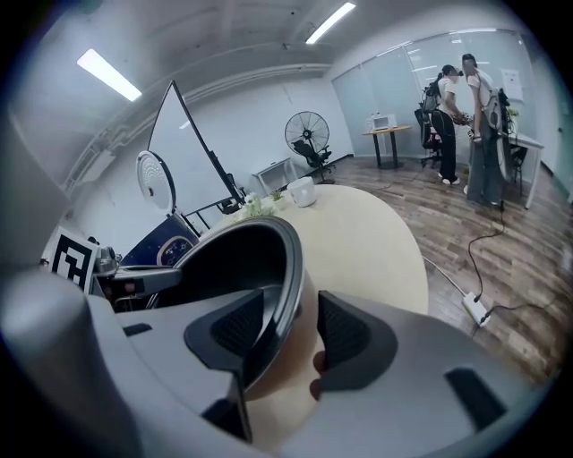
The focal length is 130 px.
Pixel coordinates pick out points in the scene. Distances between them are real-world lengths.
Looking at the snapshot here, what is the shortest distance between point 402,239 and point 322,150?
3236 millimetres

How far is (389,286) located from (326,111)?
4.25m

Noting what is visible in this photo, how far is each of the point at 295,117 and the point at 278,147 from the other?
3.447 ft

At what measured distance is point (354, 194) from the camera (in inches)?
16.55

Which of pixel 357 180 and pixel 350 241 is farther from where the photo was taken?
pixel 357 180

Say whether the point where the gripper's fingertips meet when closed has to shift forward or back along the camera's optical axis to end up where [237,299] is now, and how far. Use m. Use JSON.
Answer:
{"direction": "back", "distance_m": 0.021}

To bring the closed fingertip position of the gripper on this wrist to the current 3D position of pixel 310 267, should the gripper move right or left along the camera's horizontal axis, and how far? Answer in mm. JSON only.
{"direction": "right", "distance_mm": 43}

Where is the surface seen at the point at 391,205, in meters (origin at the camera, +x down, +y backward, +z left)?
(-0.239, -1.364, -1.169)

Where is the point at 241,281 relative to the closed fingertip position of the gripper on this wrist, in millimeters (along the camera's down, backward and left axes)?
(36, -92, 74)

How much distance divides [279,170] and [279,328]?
343.4 centimetres

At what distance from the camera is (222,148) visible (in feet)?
8.22

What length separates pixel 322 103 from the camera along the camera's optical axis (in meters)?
2.79

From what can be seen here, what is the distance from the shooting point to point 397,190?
5.010 feet

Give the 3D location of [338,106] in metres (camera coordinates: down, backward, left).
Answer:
(-3.308, -2.916, -1.304)

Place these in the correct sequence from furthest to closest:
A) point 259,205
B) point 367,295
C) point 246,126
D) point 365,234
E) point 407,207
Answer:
1. point 246,126
2. point 407,207
3. point 259,205
4. point 365,234
5. point 367,295

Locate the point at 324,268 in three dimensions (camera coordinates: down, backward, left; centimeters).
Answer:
(8.0, -24.1, -6.1)

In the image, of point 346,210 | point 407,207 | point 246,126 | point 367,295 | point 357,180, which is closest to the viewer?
point 367,295

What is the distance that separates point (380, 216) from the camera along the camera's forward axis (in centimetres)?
28.7

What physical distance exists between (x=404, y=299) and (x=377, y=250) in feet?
0.32

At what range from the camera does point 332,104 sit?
284.9 centimetres

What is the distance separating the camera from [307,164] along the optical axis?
3.33m

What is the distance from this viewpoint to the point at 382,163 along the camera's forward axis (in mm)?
2452

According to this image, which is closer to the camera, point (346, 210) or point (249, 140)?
point (346, 210)

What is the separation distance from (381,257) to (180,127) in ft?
3.86

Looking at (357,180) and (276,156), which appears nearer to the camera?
(357,180)

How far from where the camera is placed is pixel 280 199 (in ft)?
1.78

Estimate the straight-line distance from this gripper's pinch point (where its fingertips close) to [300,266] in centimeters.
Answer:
2.4
